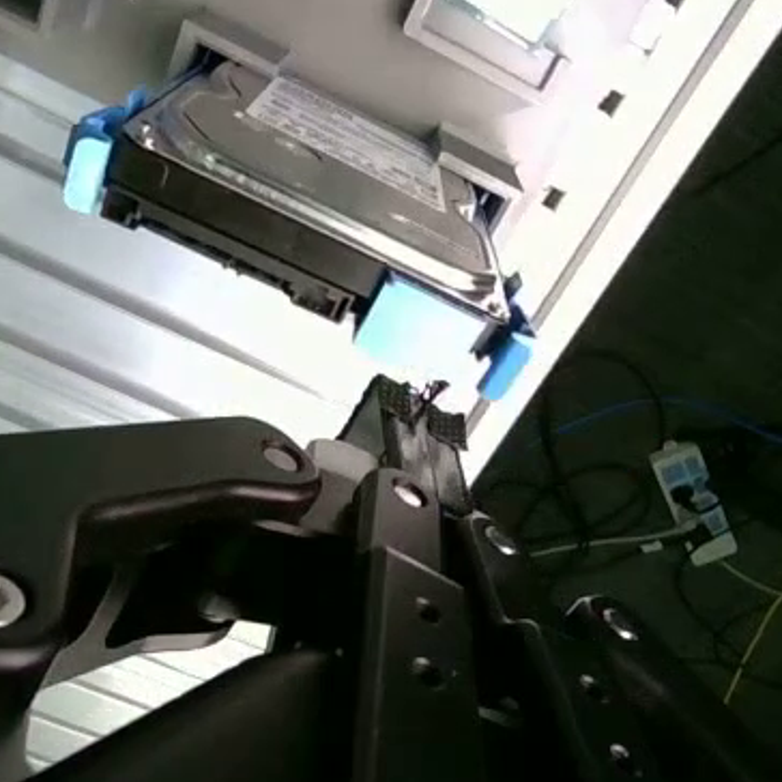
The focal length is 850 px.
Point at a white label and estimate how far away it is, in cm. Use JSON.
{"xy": [288, 106], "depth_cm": 25.8}
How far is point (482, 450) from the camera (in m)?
0.401
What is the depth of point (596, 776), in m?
0.080
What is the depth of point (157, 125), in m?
0.195
